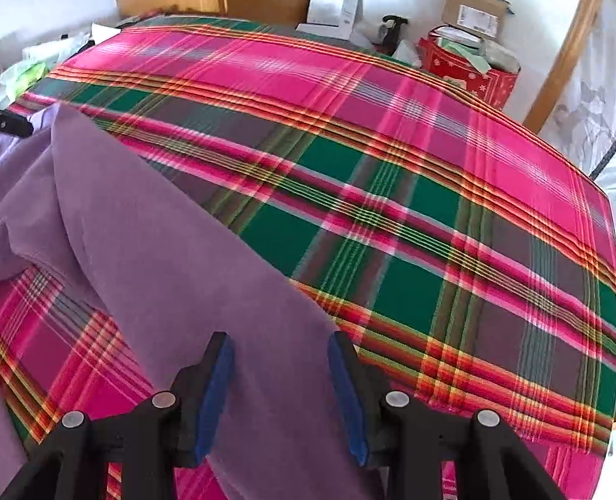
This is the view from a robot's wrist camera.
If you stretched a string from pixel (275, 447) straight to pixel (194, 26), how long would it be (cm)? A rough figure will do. 43
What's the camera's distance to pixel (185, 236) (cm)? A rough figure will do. 15
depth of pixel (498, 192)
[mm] 197
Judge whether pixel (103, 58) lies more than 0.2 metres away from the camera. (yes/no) yes
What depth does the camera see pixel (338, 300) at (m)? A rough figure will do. 0.14
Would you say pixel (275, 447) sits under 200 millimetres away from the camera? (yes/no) yes
